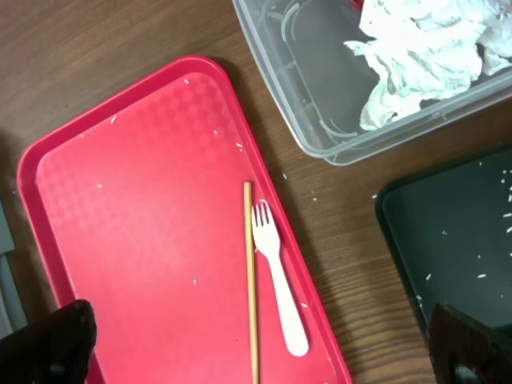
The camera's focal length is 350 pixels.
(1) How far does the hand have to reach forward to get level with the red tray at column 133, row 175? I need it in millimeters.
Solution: Estimated 299 millimeters.
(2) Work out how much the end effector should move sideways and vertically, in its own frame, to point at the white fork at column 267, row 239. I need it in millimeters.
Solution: You'd move 6 millimeters right and 120 millimeters down.
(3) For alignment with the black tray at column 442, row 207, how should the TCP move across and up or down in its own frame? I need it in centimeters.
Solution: Move the gripper 16.8 centimeters right and 7.6 centimeters down.
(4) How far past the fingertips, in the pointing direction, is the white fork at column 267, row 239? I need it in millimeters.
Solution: I'd say 228 millimeters.
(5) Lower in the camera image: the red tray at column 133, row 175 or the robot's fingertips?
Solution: In the camera image, the robot's fingertips appear lower than the red tray at column 133, row 175.
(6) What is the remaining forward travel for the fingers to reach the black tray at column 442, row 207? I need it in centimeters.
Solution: The black tray at column 442, row 207: 21.5 centimeters.
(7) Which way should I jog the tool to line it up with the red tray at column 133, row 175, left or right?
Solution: Confirmed: left.
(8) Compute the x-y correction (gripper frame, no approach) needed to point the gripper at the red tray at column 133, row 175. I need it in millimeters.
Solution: The alignment correction needed for the red tray at column 133, row 175 in gripper coordinates is 148 millimeters left and 78 millimeters down.
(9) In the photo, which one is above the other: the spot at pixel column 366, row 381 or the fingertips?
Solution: The fingertips appear above the spot at pixel column 366, row 381 in the photo.
